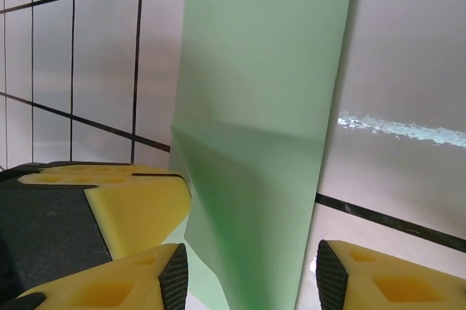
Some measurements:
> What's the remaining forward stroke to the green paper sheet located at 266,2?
3.2 in
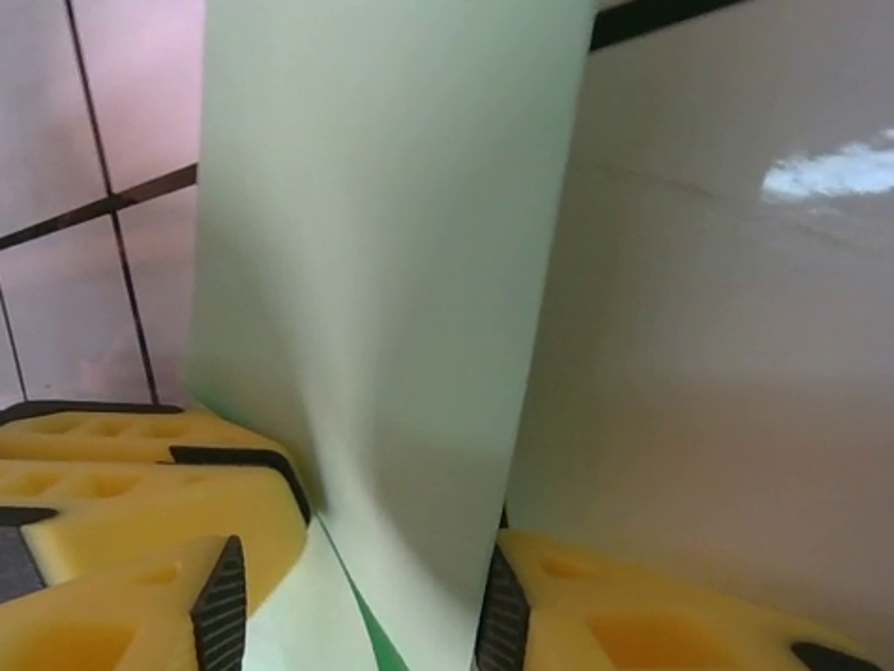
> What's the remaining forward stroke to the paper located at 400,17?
1.3 in
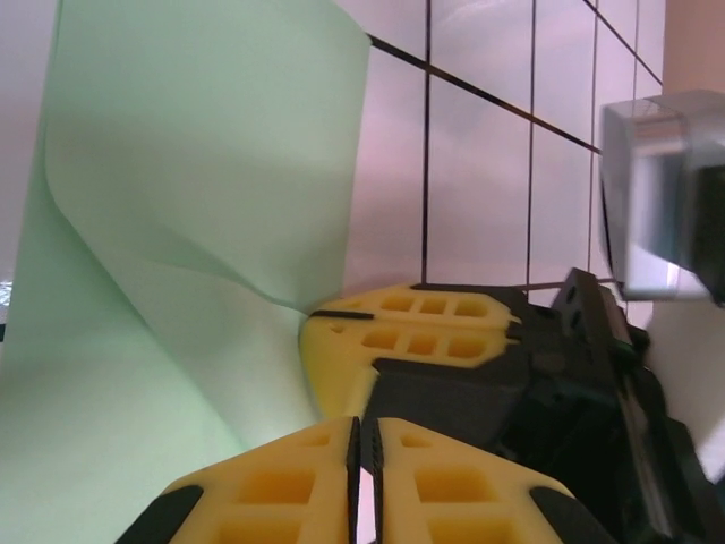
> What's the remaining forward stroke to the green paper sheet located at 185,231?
1.9 in
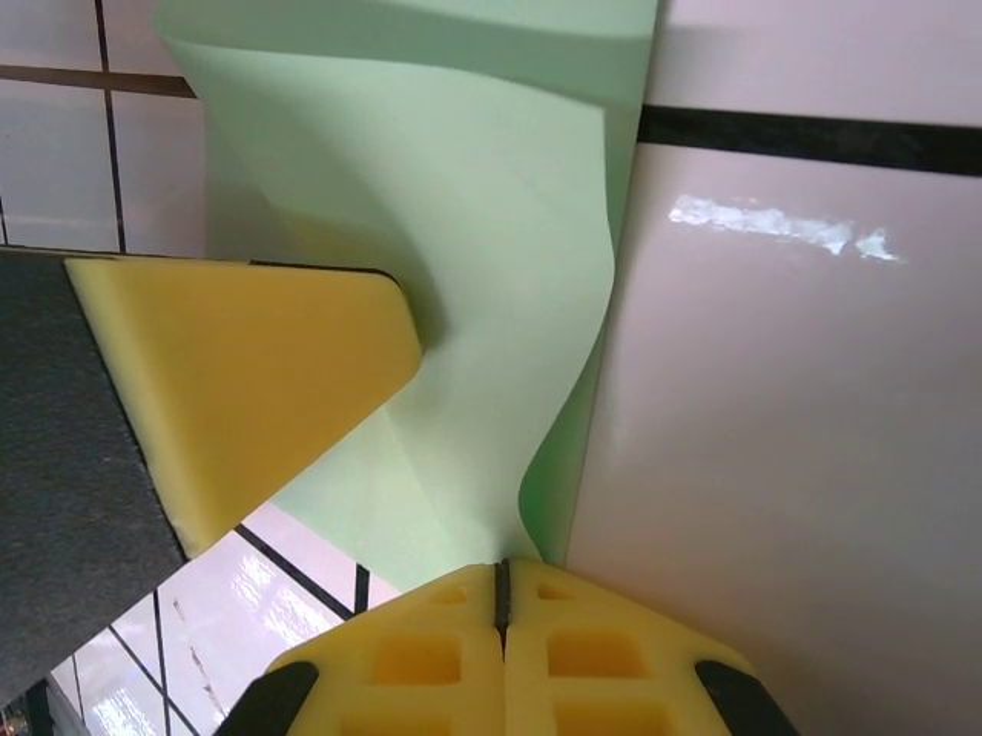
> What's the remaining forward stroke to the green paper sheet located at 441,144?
0.9 in
